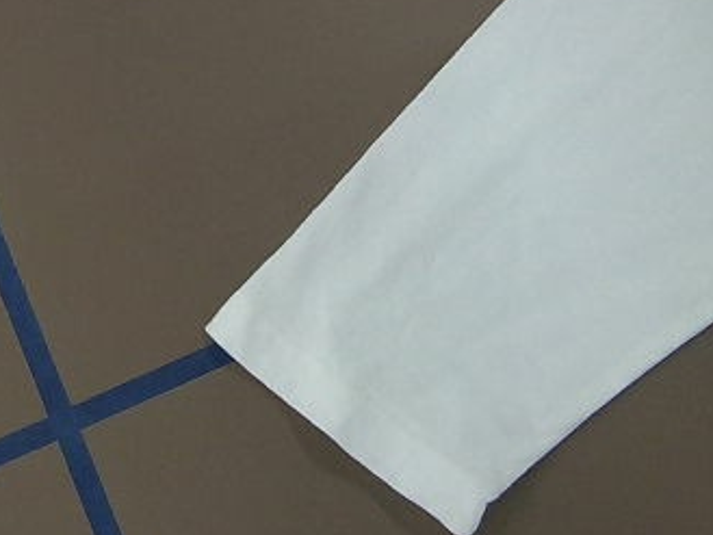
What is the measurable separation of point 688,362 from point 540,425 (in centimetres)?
6.5

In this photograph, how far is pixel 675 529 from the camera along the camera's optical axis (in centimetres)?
41.7

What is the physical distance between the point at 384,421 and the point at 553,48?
173 millimetres

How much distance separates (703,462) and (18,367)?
27.3 cm

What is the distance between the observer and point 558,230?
0.427 metres

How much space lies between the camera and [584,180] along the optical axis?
1.415 ft

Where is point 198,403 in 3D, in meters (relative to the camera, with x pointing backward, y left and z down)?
(-0.403, 0.063, 0.054)

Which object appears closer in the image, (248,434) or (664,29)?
(248,434)

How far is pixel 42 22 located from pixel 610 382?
10.93 inches

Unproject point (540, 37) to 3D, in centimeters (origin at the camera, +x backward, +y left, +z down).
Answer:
(-43.7, -7.8, -9.8)

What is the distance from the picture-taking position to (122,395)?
40.0 centimetres

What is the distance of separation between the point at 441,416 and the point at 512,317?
0.050 meters

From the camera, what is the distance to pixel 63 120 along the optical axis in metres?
0.410

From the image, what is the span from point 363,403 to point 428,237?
73mm

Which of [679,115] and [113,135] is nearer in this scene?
[113,135]

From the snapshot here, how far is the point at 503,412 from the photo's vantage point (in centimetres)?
41.4

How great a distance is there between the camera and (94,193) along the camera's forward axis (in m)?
0.408

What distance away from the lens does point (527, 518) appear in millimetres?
412

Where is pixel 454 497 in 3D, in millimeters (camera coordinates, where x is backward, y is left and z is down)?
(-402, -36, 87)

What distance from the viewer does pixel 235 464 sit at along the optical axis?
0.402m
